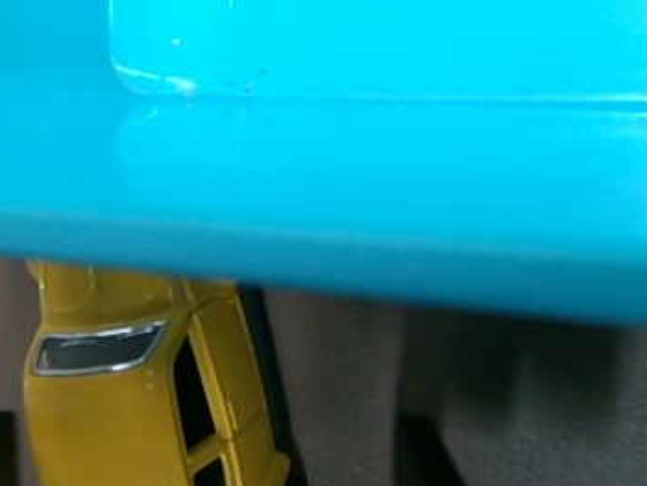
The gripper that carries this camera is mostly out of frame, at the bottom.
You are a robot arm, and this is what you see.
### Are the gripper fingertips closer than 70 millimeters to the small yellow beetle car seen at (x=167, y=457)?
yes

